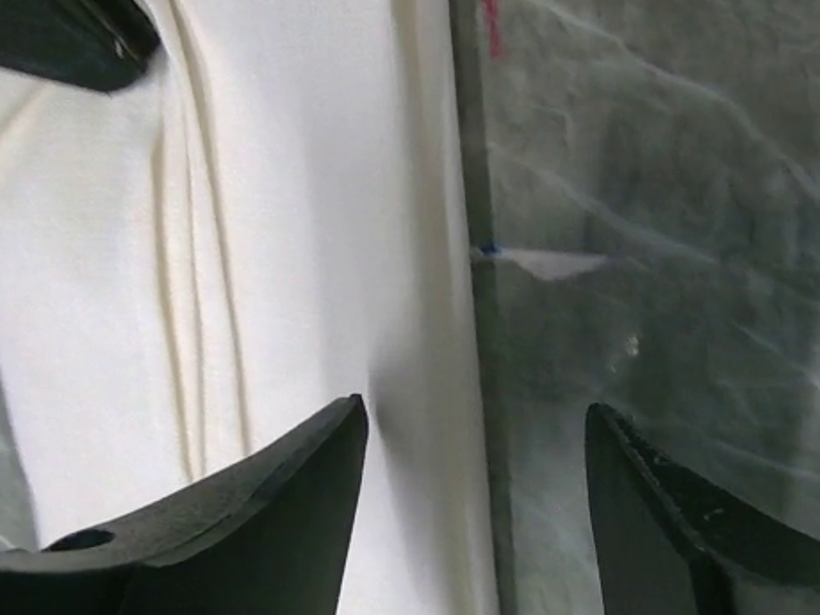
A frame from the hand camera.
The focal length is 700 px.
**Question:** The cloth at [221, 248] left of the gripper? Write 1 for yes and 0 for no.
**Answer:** 1

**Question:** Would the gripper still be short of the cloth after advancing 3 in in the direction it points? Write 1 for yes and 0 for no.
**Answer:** 0

